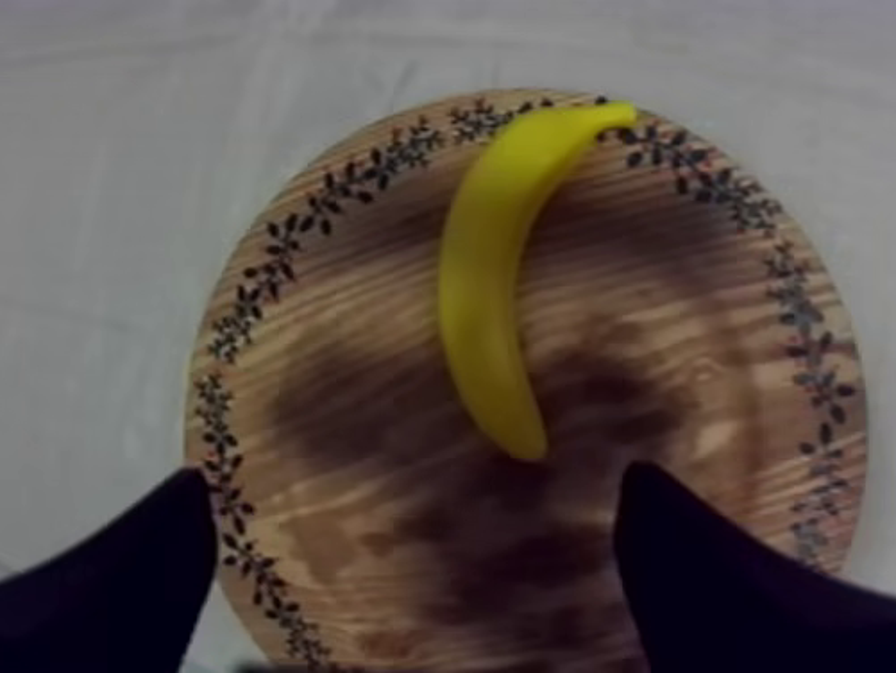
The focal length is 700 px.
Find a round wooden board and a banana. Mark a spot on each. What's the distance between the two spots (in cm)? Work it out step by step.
Round wooden board: pixel (415, 548), depth: about 29.7 cm
Banana: pixel (537, 147), depth: about 25.9 cm
Gap in the image plane: about 17.3 cm
Depth gap = 29.7 - 25.9 = 3.8 cm
Total distance = sqrt(gap in the image plane^2 + depth gap^2) = sqrt(17.3^2 + 3.8^2) = 17.7 cm
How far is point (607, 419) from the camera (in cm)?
28.1
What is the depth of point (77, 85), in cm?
35.8
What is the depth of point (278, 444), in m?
0.311
